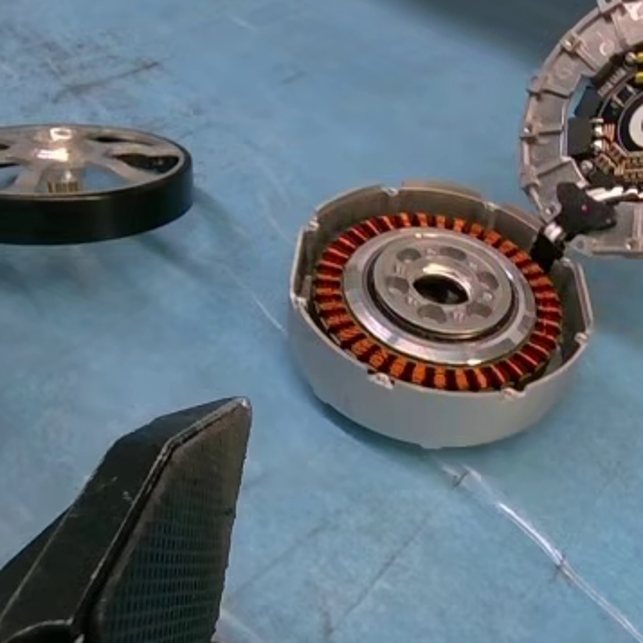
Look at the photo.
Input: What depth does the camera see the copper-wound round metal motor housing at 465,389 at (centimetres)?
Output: 19.4 centimetres
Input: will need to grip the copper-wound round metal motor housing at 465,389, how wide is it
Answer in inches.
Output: 3.4 inches
